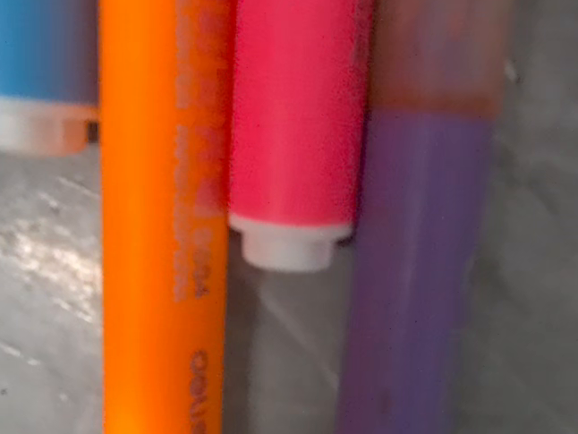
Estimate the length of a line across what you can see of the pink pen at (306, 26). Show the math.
True size ≈ 1.5 cm
Edges: (236, 24), (370, 29)
Size in the image = √((370 − 236)² + (29 − 24)²) = 134 px
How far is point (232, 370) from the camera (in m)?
0.086
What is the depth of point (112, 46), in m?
0.065
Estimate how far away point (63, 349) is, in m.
0.087
